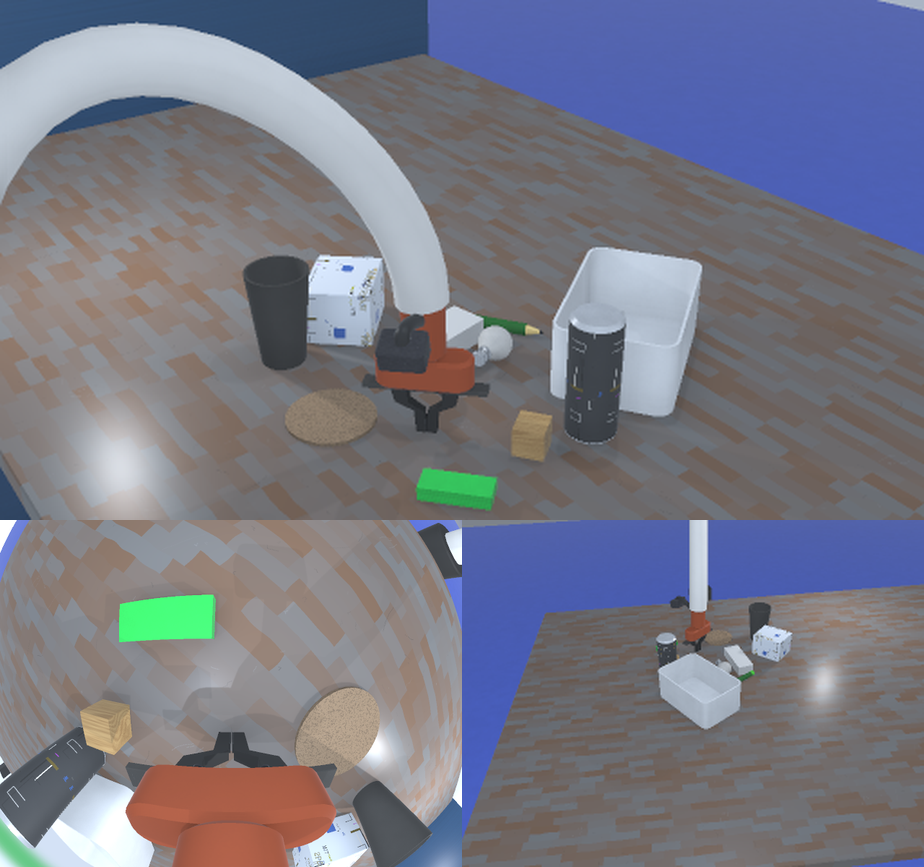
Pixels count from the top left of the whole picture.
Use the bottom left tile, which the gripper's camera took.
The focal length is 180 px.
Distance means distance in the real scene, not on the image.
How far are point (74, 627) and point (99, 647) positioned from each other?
43 millimetres

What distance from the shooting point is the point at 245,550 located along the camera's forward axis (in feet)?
0.337

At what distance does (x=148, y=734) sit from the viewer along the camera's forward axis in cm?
14.6

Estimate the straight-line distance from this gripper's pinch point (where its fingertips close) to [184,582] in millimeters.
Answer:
123

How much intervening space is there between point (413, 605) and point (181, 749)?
0.904ft

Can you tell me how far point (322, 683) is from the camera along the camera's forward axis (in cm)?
12.9

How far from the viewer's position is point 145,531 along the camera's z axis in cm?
9.6

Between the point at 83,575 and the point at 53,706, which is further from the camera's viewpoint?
the point at 53,706

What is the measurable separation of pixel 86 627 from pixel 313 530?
212 millimetres

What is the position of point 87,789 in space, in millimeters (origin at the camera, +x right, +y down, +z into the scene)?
(-165, 110, 141)

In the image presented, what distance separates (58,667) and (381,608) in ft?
1.059

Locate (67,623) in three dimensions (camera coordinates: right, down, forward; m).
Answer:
(-0.163, -0.070, 0.118)

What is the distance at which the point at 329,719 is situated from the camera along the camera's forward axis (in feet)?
0.435

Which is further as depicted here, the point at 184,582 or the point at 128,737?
the point at 128,737

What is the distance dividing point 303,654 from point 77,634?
0.200 m

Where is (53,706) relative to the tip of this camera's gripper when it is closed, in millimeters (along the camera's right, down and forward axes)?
(-217, -19, 2)

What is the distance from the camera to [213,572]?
10.9cm

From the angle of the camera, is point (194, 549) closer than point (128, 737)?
Yes

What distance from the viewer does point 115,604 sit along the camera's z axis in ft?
0.377

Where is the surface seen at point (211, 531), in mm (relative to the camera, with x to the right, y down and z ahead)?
(-15, -123, 98)

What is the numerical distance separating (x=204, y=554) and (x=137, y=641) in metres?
0.084

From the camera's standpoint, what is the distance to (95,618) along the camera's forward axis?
0.118 meters

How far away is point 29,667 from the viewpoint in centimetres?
13.1
